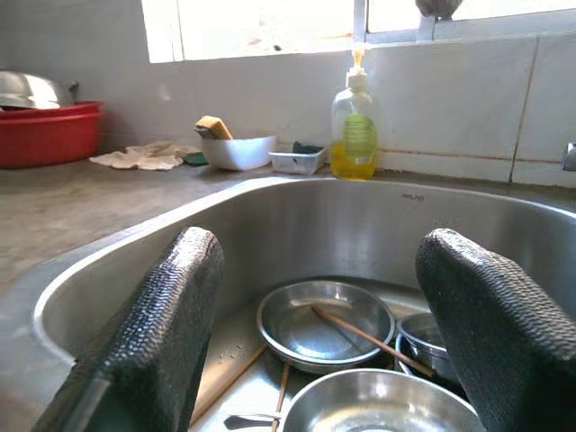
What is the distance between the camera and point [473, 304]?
74 mm

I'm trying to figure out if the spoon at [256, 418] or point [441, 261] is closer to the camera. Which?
Point [441, 261]

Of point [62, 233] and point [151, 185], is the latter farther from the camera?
Yes

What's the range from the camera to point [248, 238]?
514 mm

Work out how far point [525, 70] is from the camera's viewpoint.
462 mm

